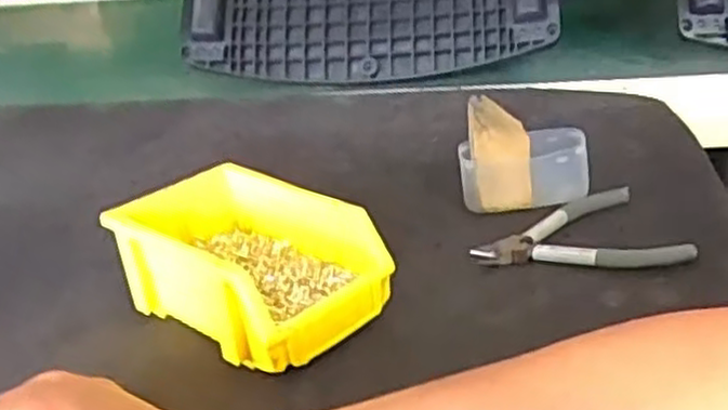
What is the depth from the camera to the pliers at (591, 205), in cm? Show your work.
Edge pixels: (469, 251), (697, 250)
Actual size across the line of sight ≈ 16.4 cm
Size in pixels = √((697 - 469)² + (251 - 250)²) = 228 px
Focal length ≈ 810 px
Distance = focal length × actual size / size in pixels = 810 × 16.4 / 228 = 58.3 cm
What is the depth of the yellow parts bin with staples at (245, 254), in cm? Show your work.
Edge pixels: (139, 312), (371, 218)
Actual size across the line of sight ≈ 15.7 cm
Size in pixels = √((371 - 139)² + (312 - 218)²) = 250 px
Distance = focal length × actual size / size in pixels = 810 × 15.7 / 250 = 50.9 cm
